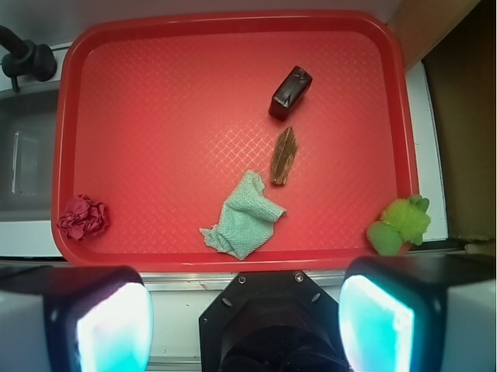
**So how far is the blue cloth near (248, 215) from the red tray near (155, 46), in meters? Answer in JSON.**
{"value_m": 0.238}

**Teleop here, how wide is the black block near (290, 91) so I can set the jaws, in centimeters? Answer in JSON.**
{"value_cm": 2.6}

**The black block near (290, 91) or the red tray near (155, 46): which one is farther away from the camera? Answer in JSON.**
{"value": "red tray"}

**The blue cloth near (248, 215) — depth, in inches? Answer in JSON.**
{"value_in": 10.6}

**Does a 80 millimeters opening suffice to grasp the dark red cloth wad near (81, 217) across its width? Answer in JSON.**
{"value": true}

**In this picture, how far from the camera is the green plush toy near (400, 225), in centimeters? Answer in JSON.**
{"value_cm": 24.7}

